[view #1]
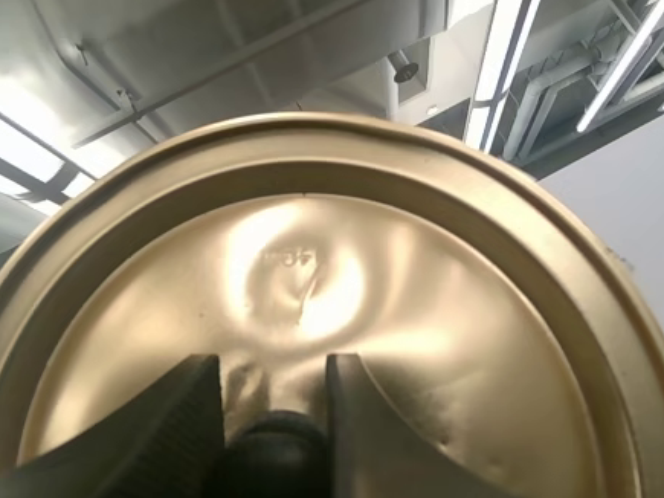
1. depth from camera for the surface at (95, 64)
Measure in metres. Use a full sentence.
Relative to the camera, the surface at (95, 64) sits at a depth of 1.87 m.
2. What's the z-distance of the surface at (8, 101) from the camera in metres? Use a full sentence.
From the viewpoint of this photo, the surface at (8, 101) is 1.87 m away.
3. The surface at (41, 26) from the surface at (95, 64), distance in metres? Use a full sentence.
Taking depth into account, the surface at (41, 26) and the surface at (95, 64) are 0.20 m apart.
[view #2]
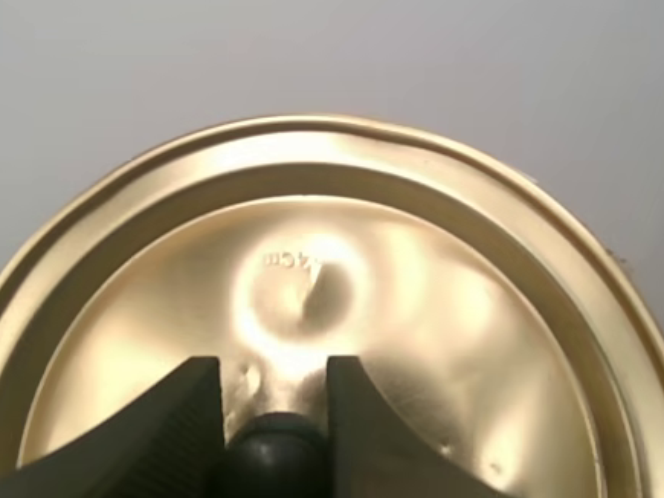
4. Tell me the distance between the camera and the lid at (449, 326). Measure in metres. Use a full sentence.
Relative to the camera, the lid at (449, 326) sits at a depth of 0.14 m.
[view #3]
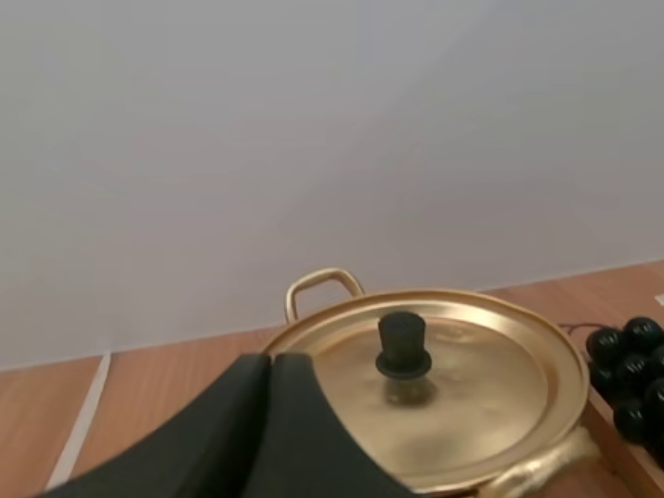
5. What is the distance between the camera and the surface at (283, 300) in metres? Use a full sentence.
The surface at (283, 300) has a depth from the camera of 0.50 m.
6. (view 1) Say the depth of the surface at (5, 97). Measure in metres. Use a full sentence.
From the lens, the surface at (5, 97) is about 1.85 m away.
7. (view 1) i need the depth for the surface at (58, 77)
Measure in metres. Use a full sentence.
The surface at (58, 77) lies at roughly 1.86 m from the camera.
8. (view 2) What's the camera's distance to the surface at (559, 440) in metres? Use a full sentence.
The surface at (559, 440) appears at a camera distance of 0.13 m.
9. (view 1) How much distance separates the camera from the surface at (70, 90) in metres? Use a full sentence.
The estimated depth of the surface at (70, 90) from the camera is 1.92 m.
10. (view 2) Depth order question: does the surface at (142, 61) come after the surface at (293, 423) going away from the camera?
Yep.
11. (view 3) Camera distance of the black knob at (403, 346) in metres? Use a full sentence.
The z-distance from the camera to the black knob at (403, 346) is 0.29 m.
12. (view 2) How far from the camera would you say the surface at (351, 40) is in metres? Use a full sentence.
The camera sees the surface at (351, 40) at a depth of 0.32 m.
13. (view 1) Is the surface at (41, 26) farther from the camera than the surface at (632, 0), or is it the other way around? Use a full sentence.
Comparing how far the surface at (41, 26) and the surface at (632, 0) are from the camera, the farther is the surface at (632, 0).
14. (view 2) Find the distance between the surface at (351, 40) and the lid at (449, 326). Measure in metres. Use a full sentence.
The real-world distance between the surface at (351, 40) and the lid at (449, 326) is approximately 0.22 m.
